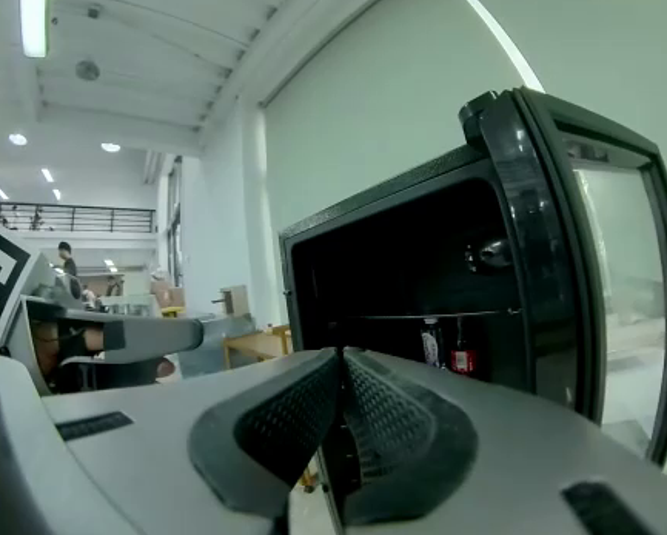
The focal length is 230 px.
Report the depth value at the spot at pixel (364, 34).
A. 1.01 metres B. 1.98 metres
A
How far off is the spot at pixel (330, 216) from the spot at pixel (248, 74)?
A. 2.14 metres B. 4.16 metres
A
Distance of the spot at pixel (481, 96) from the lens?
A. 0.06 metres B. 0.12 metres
B
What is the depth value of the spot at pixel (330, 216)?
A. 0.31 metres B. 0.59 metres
A
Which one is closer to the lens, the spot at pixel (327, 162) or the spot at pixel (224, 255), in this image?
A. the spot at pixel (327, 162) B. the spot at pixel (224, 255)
A
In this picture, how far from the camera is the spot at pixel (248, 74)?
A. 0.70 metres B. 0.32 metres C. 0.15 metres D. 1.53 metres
D
